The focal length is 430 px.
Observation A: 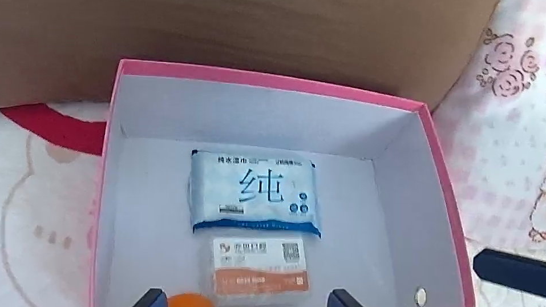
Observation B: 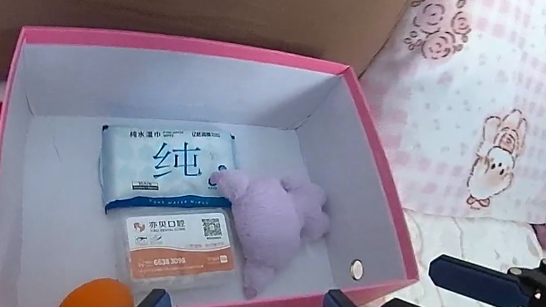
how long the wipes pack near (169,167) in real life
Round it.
5 inches

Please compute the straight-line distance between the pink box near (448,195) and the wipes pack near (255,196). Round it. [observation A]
7 inches

